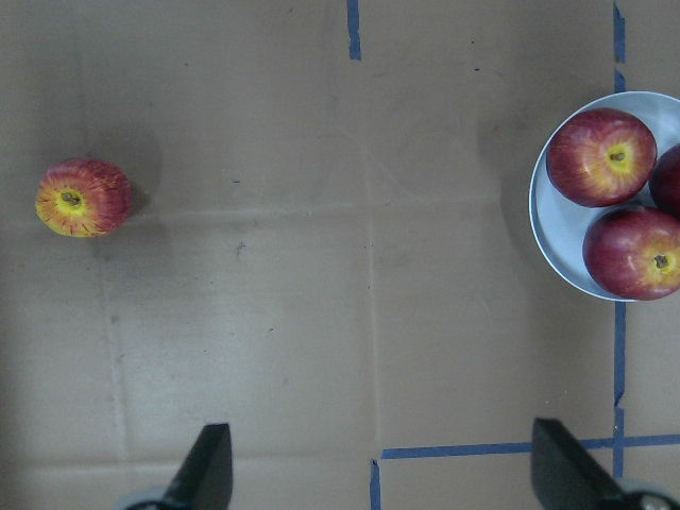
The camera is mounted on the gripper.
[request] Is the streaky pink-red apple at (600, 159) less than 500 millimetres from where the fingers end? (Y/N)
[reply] Y
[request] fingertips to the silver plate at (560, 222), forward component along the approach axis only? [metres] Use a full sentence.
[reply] The gripper's remaining advance to be level with the silver plate at (560, 222) is 0.293 metres.
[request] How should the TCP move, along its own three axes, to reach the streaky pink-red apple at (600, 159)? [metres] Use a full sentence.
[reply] Move the gripper 0.183 metres right, 0.108 metres up and 0.229 metres forward.
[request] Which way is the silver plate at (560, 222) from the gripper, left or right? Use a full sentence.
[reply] From the hand's current position, the silver plate at (560, 222) is to the right.
